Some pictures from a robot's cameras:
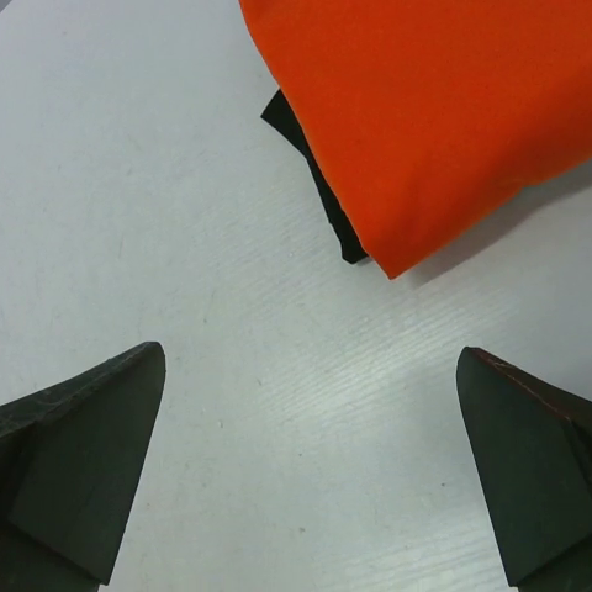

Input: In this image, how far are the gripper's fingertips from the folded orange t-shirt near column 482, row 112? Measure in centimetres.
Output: 13.8
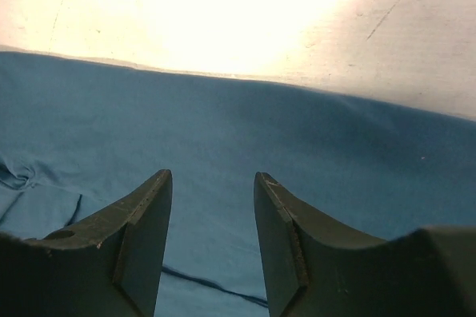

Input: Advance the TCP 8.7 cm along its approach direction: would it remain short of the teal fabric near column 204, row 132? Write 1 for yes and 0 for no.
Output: 0
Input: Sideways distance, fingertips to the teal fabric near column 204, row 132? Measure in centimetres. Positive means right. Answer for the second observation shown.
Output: -0.7
